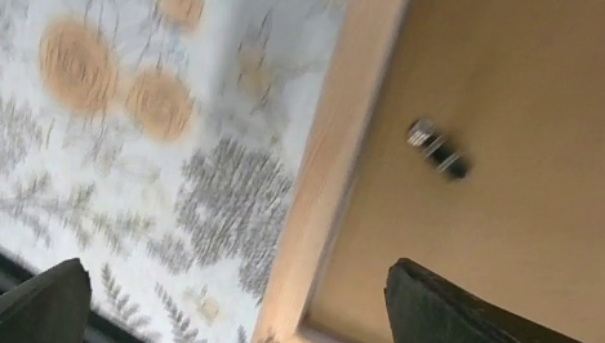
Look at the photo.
(1) Give me the depth of pixel x=204, y=303. I need it in centimeters.
Solution: About 24.0 cm from the camera.
(2) Give me the depth of pixel x=347, y=332. I need it in centimeters.
Solution: About 20.7 cm from the camera.
(3) Give me the depth of pixel x=596, y=120. I need it in centimeters.
Solution: About 16.6 cm from the camera.
(4) Give me the depth of pixel x=581, y=176. I need it in centimeters.
Solution: About 17.2 cm from the camera.
